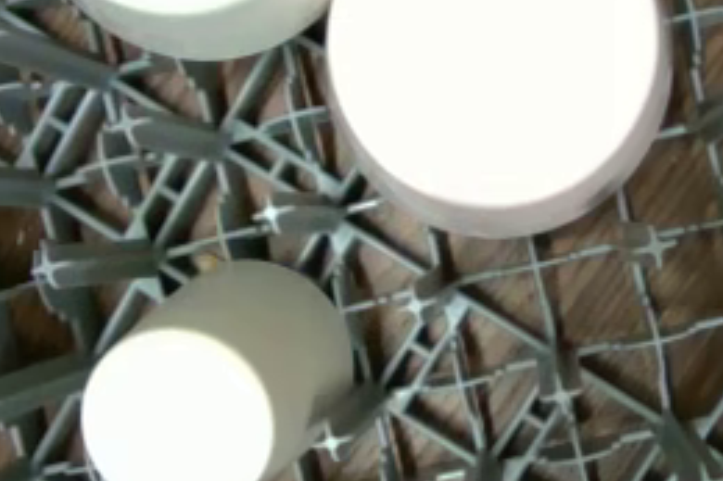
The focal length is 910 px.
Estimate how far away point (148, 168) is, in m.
0.357
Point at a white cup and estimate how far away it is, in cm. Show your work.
Location: (215, 385)
Edge pixels: (148, 315), (285, 465)
Apparent size = √((285 - 148)² + (465 - 315)²) = 203 px
Physical size ≈ 5.9 cm
Distance from the camera = focal length × physical size / apparent size = 910 × 5.9 / 203 = 26.4 cm
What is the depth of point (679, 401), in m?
0.358
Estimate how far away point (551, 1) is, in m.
0.259
